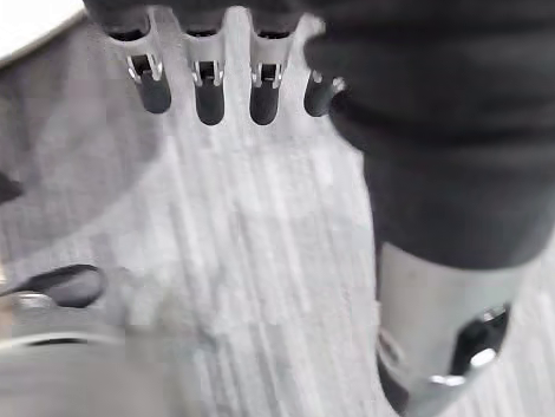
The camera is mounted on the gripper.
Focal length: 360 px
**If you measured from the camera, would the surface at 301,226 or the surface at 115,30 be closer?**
the surface at 115,30

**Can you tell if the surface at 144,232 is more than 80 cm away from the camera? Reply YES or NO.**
NO

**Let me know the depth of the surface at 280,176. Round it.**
roughly 64 cm

